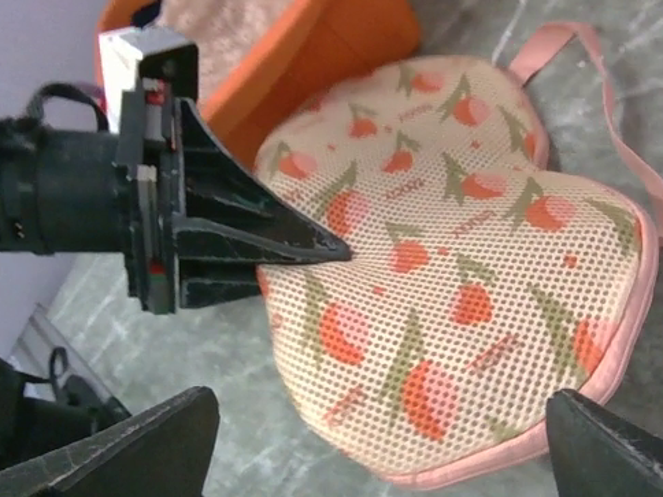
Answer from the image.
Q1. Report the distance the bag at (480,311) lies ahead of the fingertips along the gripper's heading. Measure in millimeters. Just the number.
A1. 75

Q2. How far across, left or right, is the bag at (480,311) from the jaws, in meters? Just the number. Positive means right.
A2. +0.036

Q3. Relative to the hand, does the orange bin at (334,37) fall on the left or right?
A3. left

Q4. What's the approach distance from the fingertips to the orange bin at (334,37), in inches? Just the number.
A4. 12.5

